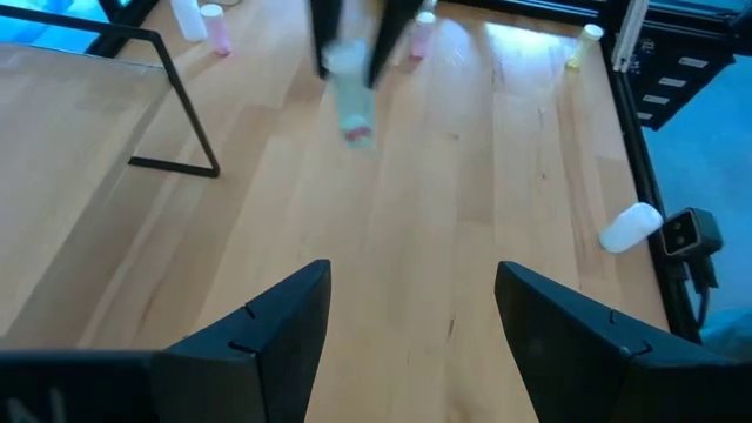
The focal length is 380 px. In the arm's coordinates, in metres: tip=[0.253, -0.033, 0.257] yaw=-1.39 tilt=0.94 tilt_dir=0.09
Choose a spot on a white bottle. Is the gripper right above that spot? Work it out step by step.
White bottle: at (638, 222)
Where the gripper would land: (354, 404)
Gap right in the image ≈ 0.286 m
Gap up in the image ≈ 0.167 m
Image right, in the arm's axes = (cos(yaw), sin(yaw)) = (cos(-1.39), sin(-1.39)) = (0.180, -0.984)
Image up, in the arm's axes = (-sin(yaw), cos(yaw)) = (0.984, 0.180)
Move = gap right × image right + gap up × image up = 0.286 × (0.180, -0.984) + 0.167 × (0.984, 0.180) = (0.216, -0.251) m
New position = tip + move = (0.253, -0.033) + (0.216, -0.251) = (0.469, -0.284) m
Length of the move = √(0.216² + (-0.251)²) = 0.331 m
Lined up (within 0.02 m)? 0.331 ≥ 0.02, so no
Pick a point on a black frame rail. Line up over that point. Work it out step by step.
Black frame rail: at (129, 33)
Where the gripper would land: (354, 404)
Gap right in the image ≈ -0.189 m
Gap up in the image ≈ 0.223 m
Image right, in the arm's axes = (cos(yaw), sin(yaw)) = (cos(-1.39), sin(-1.39)) = (0.180, -0.984)
Image up, in the arm's axes = (-sin(yaw), cos(yaw)) = (0.984, 0.180)
Move = gap right × image right + gap up × image up = -0.189 × (0.180, -0.984) + 0.223 × (0.984, 0.180) = (0.185, 0.226) m
New position = tip + move = (0.253, -0.033) + (0.185, 0.226) = (0.438, 0.193) m
Length of the move = √(0.185² + 0.226²) = 0.292 m
Lined up already (within 0.02 m)? 0.292 ≥ 0.02, so no
